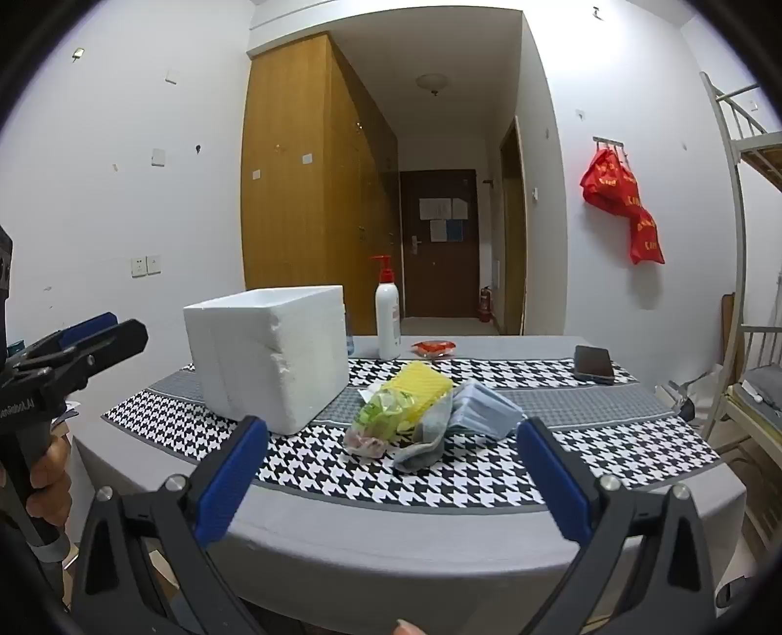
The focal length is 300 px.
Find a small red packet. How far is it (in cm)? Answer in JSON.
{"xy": [430, 349], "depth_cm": 57.6}
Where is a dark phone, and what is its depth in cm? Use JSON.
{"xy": [590, 362], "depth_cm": 46.5}
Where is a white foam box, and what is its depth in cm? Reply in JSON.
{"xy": [270, 351], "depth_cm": 30.9}
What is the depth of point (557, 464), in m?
0.07
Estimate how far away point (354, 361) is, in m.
0.59
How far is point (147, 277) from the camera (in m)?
1.00
